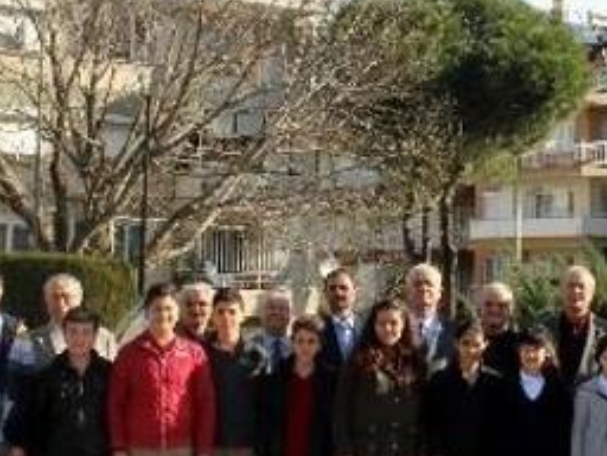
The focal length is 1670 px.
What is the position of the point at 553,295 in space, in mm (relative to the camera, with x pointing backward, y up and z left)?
(-17571, -716, -2642)

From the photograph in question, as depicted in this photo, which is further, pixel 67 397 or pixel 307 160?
pixel 307 160

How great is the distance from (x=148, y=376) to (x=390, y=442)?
136 cm

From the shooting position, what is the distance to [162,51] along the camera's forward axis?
95.5ft

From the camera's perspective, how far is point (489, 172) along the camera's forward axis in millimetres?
40697

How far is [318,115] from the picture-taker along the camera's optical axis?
95.4ft

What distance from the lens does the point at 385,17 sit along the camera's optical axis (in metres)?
31.5

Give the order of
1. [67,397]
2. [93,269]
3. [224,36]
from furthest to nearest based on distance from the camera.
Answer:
[224,36], [93,269], [67,397]

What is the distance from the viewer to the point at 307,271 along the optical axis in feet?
108

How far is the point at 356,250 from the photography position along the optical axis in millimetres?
34831

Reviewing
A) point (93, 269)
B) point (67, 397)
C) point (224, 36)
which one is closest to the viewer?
point (67, 397)

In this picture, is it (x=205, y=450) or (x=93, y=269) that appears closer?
(x=205, y=450)

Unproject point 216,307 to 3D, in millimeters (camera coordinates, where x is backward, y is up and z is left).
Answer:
(-9889, -464, 504)

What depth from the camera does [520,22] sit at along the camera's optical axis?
3837 cm

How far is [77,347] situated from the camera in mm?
9169

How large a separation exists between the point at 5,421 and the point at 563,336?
319 centimetres

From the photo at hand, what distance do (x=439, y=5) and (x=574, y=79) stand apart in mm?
4006

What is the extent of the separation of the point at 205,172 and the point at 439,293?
21380 mm

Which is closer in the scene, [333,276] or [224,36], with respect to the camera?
[333,276]

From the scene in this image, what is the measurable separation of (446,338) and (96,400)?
2.04m

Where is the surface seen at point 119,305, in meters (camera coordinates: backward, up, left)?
(-23.57, -1.07, 2.55)

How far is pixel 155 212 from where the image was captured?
1202 inches

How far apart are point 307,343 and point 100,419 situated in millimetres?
1256
